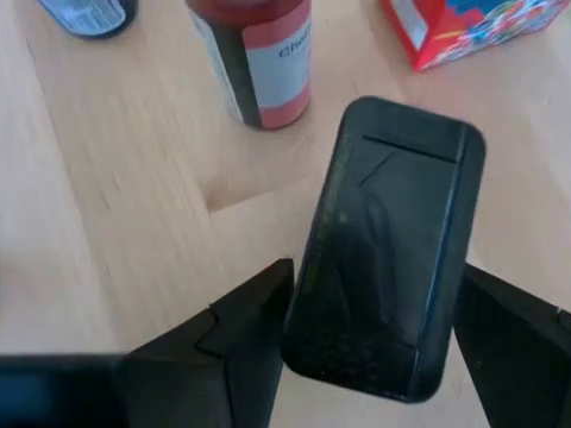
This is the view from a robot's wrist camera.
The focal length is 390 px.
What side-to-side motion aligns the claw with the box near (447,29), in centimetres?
Right: 3.0 cm
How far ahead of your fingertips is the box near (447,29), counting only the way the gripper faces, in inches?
2.5 in
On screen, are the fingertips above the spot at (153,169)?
No
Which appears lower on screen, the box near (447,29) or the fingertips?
The fingertips
